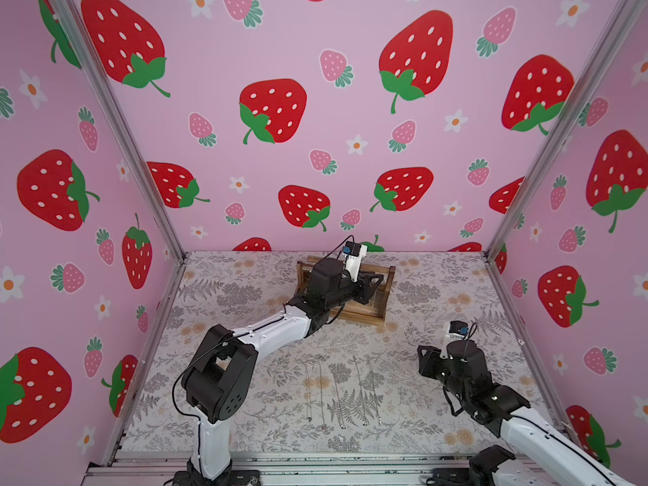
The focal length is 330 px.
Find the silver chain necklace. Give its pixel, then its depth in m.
(307, 365), 0.958 m
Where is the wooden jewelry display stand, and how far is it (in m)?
(374, 312), 1.051 m
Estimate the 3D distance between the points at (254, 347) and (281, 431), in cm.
41.3
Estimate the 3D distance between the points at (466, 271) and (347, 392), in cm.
64.9
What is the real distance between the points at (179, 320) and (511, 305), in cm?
113.1
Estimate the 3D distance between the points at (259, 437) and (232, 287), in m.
0.515
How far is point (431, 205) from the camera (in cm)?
112.4
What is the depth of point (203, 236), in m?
1.202
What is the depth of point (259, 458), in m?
0.820
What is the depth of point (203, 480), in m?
0.632
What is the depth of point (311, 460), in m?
0.819
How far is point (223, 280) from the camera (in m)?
1.162
